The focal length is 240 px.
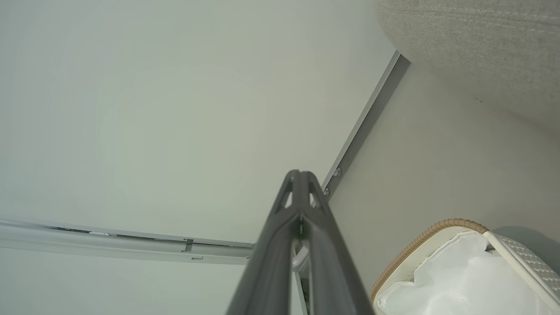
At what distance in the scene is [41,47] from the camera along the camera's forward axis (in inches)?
19.79

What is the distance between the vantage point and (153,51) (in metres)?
0.543

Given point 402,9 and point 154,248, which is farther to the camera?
point 154,248

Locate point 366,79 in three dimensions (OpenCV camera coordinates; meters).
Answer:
(0.233, -0.210, 0.628)

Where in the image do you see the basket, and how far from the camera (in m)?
[434,234], 0.337 m

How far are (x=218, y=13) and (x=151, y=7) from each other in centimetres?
13.7

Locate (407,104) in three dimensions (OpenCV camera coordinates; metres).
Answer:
(0.342, -0.140, 0.617)

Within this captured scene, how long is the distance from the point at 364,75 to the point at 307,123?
198mm

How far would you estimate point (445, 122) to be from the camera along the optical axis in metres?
0.501

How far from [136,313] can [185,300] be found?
0.382 ft

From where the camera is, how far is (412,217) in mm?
528

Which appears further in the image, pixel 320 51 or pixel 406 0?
pixel 320 51

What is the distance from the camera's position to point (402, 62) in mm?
616

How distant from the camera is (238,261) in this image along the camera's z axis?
814mm

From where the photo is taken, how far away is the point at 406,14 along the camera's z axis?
254 millimetres

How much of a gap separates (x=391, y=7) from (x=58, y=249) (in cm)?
97.1

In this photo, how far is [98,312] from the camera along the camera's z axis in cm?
58.0

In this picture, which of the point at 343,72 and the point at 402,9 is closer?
the point at 402,9
